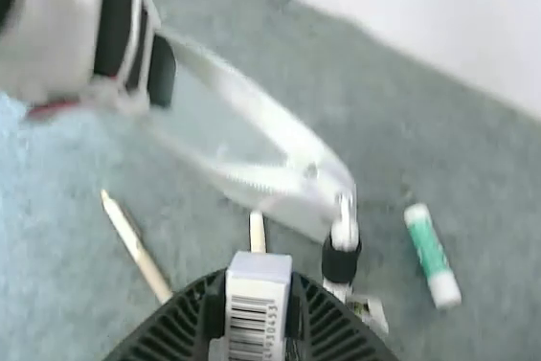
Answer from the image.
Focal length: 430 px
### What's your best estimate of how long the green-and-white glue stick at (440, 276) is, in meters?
0.087 m.

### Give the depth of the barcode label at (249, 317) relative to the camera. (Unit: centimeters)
The barcode label at (249, 317) sits about 11.9 cm away.

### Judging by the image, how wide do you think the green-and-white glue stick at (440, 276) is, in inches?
Around 0.7 in across.

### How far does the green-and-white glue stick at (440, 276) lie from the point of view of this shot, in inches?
About 13.0 in from the camera.

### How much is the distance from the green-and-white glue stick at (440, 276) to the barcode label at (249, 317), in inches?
They're about 9.7 in apart.

